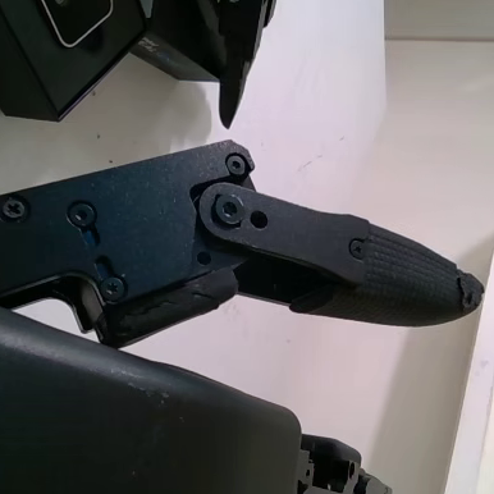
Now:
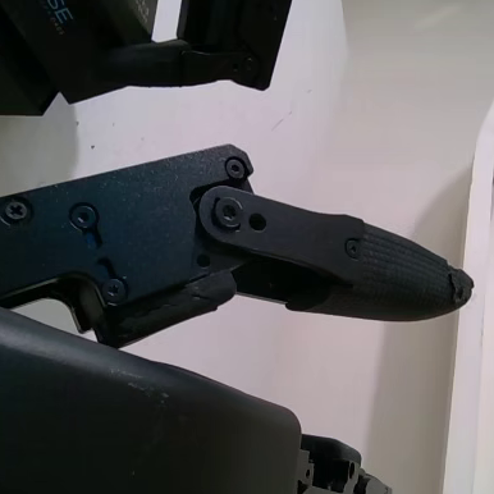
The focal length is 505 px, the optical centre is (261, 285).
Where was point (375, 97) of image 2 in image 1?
[409, 153]
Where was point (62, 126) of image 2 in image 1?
[82, 136]
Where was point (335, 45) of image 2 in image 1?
[376, 98]
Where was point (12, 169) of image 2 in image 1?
[26, 172]
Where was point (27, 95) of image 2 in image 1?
[49, 100]
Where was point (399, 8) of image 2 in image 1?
[443, 70]
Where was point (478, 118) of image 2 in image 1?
out of view
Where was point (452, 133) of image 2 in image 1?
[481, 197]
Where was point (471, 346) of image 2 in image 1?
[473, 415]
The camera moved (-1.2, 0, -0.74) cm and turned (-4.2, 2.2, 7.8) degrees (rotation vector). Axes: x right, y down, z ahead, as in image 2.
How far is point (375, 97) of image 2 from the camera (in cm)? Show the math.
Match in image 1: (409, 153)
Lens distortion: small
Without the rotation = (409, 153) rotated by (4.2, -2.2, -7.8) degrees = (369, 96)
Disparity in x = 369 − 375 = -6 px, too small to triangulate
Depth by eye ≈ 88.6 cm
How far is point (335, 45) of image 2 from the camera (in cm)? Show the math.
Match in image 1: (376, 98)
Lens distortion: small
Without the rotation = (376, 98) rotated by (4.2, -2.2, -7.8) degrees = (330, 43)
Disparity in x = 330 − 335 = -5 px, too small to triangulate
Depth by eye ≈ 92.3 cm
